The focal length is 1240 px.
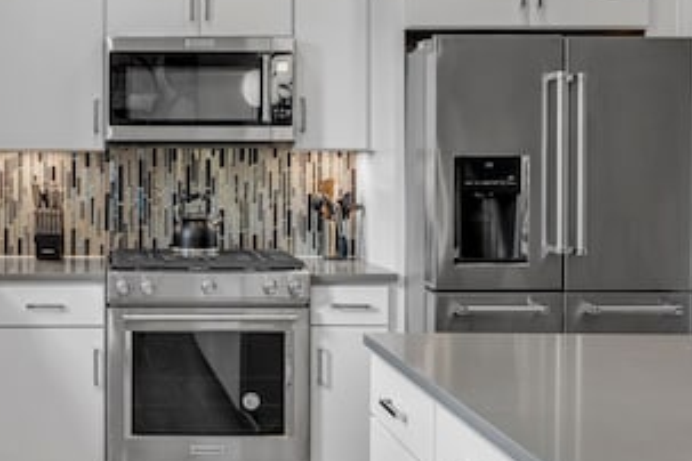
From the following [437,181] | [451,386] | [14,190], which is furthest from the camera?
[14,190]

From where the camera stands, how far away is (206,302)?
14.3ft

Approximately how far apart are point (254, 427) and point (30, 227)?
52.1 inches

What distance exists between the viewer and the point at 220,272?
4354mm

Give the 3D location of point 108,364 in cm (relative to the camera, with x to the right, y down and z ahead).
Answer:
(-85, 48, 438)

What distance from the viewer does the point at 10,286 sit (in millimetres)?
4387

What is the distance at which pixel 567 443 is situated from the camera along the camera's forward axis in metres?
1.78

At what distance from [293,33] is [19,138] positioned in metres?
1.12

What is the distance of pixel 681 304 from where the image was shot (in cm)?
424

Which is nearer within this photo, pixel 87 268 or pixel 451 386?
pixel 451 386

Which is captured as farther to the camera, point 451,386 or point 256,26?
point 256,26

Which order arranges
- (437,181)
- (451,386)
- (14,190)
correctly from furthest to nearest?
(14,190) > (437,181) > (451,386)

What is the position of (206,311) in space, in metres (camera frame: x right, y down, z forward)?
(-0.49, 0.29, 4.36)

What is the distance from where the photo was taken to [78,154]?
16.3ft

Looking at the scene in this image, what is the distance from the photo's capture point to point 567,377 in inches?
92.6

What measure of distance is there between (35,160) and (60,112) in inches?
14.4

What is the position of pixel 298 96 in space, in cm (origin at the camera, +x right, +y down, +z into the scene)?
(-19, -51, 476)

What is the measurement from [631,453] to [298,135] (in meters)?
3.15

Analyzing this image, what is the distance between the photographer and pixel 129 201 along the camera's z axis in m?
5.01

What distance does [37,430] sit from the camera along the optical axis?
14.4 ft

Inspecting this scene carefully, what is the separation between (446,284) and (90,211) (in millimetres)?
1630

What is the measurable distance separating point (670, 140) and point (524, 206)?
53 centimetres

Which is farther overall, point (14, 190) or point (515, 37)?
point (14, 190)
